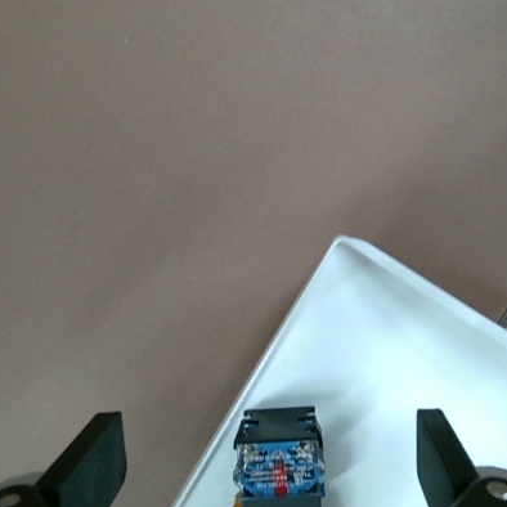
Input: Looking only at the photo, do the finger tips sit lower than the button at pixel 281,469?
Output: Nope
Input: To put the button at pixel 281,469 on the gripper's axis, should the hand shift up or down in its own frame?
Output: Down
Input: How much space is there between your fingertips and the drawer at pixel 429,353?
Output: 9.1 cm
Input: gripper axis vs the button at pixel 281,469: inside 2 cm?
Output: Nope
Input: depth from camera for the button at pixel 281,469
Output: 20.2 cm
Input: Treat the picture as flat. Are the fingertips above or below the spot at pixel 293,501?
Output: Above
